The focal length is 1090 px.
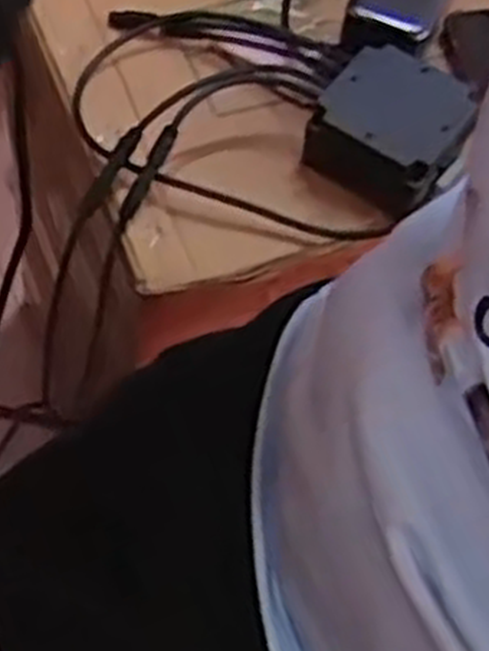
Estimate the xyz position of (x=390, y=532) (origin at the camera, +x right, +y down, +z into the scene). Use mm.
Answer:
(46, 66, 348)

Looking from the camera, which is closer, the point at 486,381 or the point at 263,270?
the point at 486,381

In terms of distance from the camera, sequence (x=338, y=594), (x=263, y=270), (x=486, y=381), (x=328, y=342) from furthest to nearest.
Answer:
(x=263, y=270)
(x=328, y=342)
(x=338, y=594)
(x=486, y=381)

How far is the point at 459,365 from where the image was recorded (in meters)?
0.342

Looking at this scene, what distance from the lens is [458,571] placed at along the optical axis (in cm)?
33.2

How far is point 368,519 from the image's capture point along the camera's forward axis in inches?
14.11

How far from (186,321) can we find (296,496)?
291 millimetres

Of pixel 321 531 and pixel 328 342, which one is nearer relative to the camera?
pixel 321 531

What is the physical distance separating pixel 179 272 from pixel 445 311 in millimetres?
298

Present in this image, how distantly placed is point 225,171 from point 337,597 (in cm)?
35.9

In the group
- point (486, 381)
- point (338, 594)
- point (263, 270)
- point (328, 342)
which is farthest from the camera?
point (263, 270)

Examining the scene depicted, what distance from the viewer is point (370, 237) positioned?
2.141 feet

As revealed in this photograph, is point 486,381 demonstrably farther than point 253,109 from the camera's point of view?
No

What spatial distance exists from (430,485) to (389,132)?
337 mm

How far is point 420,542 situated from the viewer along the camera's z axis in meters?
0.340

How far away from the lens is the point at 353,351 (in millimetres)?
403

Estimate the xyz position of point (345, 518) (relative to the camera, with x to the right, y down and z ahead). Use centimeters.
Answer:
(3.4, 6.5, 36.7)

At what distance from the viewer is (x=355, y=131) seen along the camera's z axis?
2.106ft

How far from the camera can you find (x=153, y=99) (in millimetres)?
708

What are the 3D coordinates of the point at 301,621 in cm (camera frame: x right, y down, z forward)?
(2.0, 10.7, 39.2)

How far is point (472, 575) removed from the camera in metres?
0.329

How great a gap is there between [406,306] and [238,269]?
0.837 ft

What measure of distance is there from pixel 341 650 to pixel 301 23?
0.489 m
